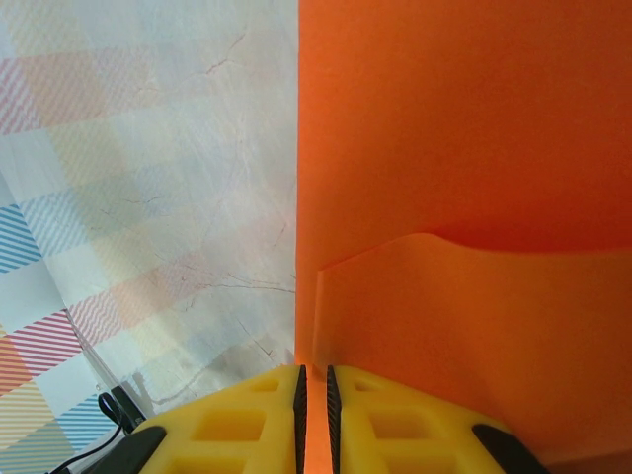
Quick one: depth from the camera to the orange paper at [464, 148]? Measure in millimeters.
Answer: About 50 mm from the camera.
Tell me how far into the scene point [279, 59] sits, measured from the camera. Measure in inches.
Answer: Its depth is about 2.7 in.
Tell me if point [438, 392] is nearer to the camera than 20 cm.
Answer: Yes.
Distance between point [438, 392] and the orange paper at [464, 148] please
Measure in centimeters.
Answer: Around 4.5 cm.
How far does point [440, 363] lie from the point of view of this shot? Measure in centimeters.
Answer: Its depth is about 6.6 cm.
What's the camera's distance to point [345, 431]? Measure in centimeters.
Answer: The camera is 6.3 cm from point [345, 431].
